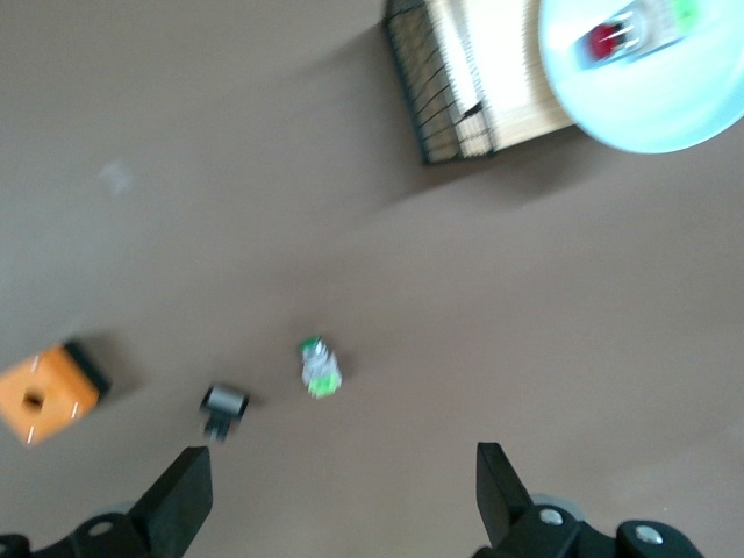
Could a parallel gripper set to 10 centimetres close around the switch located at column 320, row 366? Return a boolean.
True
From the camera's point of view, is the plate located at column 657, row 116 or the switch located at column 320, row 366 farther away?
The switch
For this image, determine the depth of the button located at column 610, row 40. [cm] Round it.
About 32 centimetres
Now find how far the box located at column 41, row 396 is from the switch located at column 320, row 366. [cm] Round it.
About 30 centimetres
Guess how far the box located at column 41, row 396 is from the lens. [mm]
About 481 millimetres
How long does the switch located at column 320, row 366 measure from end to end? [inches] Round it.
About 3 inches
